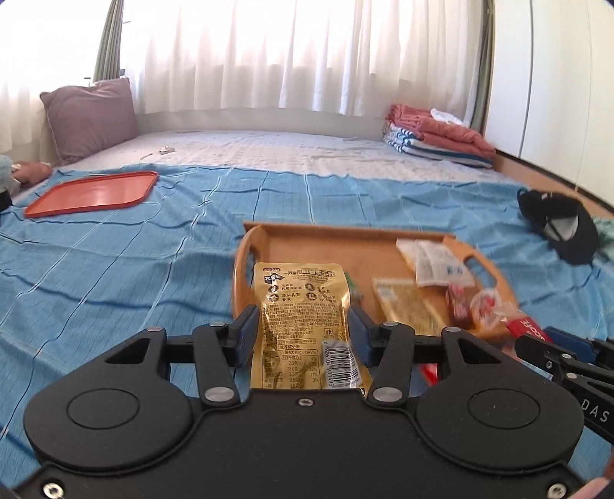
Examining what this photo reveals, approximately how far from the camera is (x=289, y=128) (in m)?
1.58

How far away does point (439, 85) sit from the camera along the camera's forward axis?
149.8cm

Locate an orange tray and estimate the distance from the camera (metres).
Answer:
(96, 191), 0.583 metres

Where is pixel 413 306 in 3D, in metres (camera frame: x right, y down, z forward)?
(0.124, 0.073, 0.308)

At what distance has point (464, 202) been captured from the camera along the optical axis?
2.427 ft

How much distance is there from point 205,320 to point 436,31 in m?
1.97

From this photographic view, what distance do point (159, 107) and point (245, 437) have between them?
5.965 feet

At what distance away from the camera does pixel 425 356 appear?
0.297ft

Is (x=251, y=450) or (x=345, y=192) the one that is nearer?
(x=251, y=450)

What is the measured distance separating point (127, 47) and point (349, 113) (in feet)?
4.77

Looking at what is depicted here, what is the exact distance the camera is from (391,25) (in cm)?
129.4

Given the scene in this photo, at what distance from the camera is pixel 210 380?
2.55 inches

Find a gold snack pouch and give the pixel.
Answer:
[304, 292]

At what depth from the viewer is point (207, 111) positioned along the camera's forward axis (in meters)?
1.48

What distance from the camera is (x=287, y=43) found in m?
1.32

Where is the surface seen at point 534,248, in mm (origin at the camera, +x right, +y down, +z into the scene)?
(522, 15, 501)

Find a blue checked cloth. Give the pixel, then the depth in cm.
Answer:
[134, 268], 33.2 cm

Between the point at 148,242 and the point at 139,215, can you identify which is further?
the point at 139,215

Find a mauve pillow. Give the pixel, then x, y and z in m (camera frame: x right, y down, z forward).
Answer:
[89,114], at (-1.026, -0.605, 0.969)

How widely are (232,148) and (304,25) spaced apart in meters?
0.88

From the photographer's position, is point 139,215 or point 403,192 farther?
point 403,192
